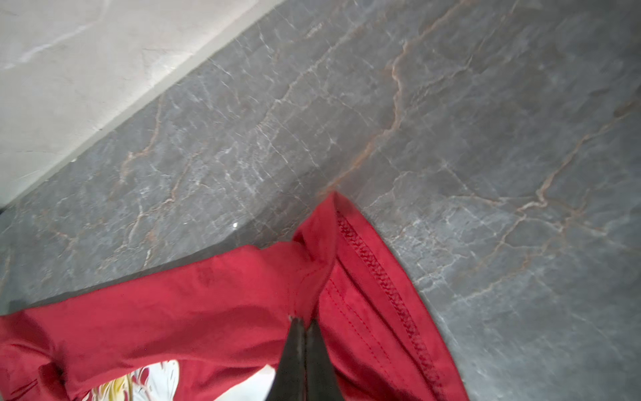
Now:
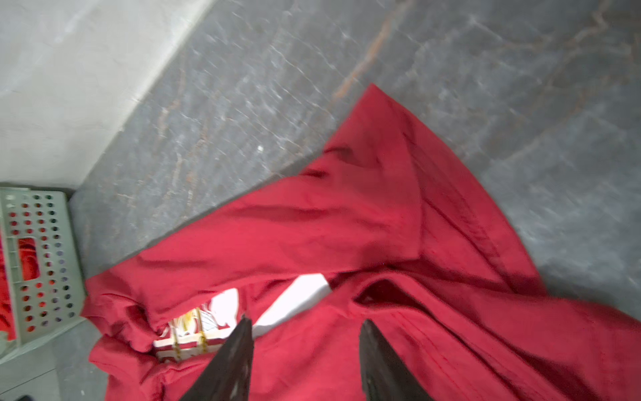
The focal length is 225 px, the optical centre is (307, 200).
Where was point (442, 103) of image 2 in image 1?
[415, 230]
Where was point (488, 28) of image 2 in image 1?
[457, 176]
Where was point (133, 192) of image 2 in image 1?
[77, 235]
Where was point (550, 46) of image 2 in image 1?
[504, 208]
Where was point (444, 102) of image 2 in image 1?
[417, 230]
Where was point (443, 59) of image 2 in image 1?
[419, 191]
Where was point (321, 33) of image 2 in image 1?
[310, 130]
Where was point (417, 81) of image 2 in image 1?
[395, 203]
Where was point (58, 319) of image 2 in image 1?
out of view
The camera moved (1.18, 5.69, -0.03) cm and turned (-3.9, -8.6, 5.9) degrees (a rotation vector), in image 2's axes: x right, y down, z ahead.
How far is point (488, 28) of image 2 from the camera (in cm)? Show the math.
Same point in image 1: (457, 176)
Lens distortion: small, but non-square pixels can throw off triangulation
Depth by eye ≈ 12.8 cm
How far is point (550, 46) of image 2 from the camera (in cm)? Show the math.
Same point in image 1: (504, 208)
Lens distortion: small, but non-square pixels can throw off triangulation
Depth by eye ≈ 11.6 cm
